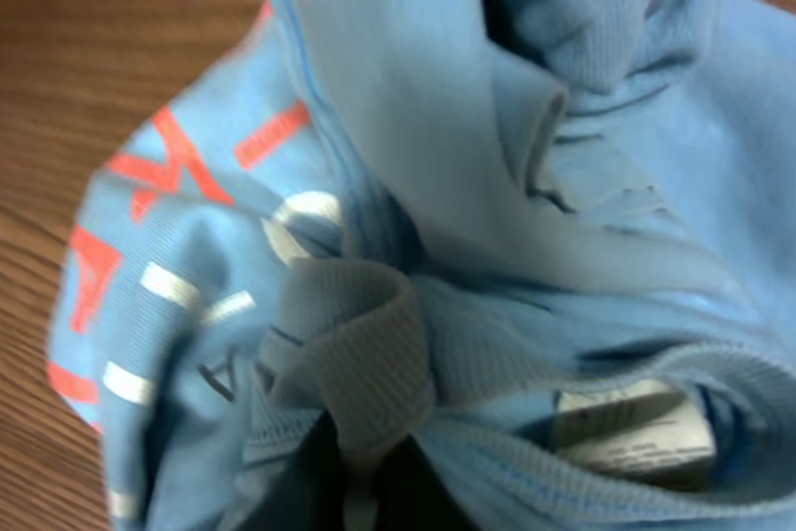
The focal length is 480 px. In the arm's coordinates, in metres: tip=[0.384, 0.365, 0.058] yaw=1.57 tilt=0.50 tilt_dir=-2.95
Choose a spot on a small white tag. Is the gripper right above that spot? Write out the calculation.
Small white tag: pixel (633, 432)
Going straight down, the gripper lands at: (357, 439)
Error right in the image ≈ 0.060 m
Error up in the image ≈ -0.002 m
Image right, in the arm's axes = (cos(yaw), sin(yaw)) = (cos(1.57), sin(1.57)) = (0.001, 1.000)
Image up, in the arm's axes = (-sin(yaw), cos(yaw)) = (-1.000, 0.001)
Move = error right × image right + error up × image up = 0.060 × (0.001, 1.000) + (-0.002) × (-1.000, 0.001) = (0.002, 0.060) m
New position = tip + move = (0.384, 0.365) + (0.002, 0.060) = (0.386, 0.425) m
Distance to move = √(0.002² + 0.060²) = 0.060 m
Lined up (within 0.02 m)? 0.060 ≥ 0.02, so no
